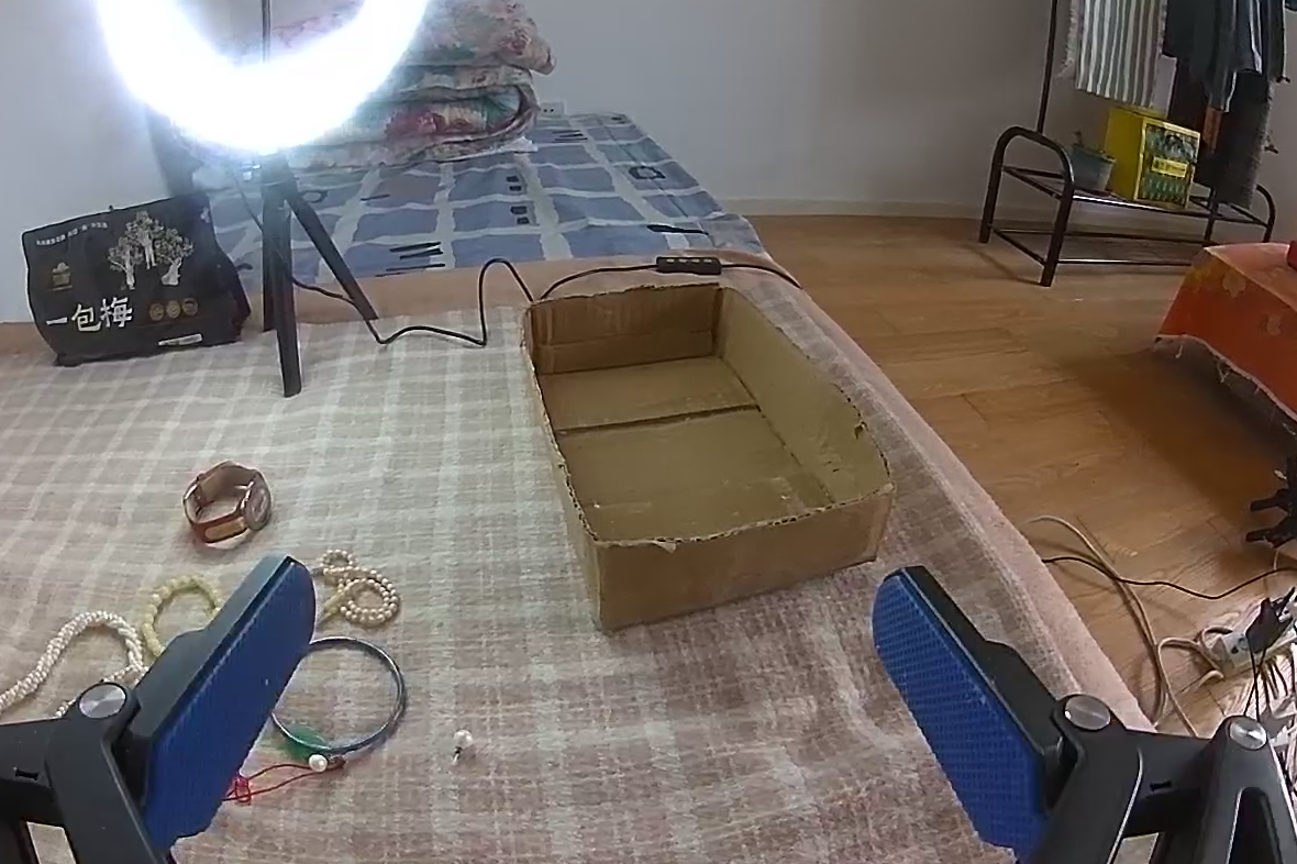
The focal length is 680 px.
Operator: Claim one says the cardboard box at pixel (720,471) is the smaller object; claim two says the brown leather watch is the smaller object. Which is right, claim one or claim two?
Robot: claim two
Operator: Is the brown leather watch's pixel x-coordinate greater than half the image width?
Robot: no
